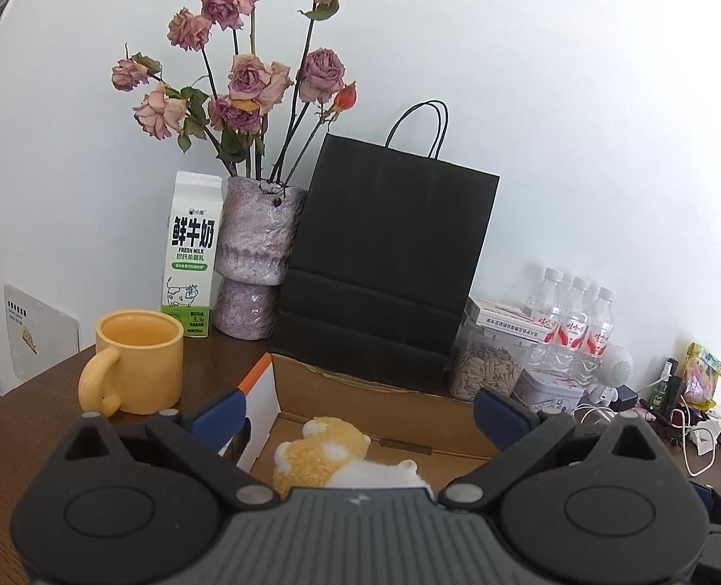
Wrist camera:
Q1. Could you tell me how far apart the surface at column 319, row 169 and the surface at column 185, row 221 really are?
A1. About 19.7 cm.

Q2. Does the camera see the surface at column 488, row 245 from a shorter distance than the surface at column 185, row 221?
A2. no

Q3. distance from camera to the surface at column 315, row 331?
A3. Approximately 51.1 cm.

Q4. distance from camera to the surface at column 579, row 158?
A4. 53.0 cm from the camera.

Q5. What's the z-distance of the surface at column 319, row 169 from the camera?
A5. About 47.5 cm from the camera.

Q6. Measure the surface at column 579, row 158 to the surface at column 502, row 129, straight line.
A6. Just about 15.7 cm.

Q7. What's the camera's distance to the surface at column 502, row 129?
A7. It's about 53.5 cm away.

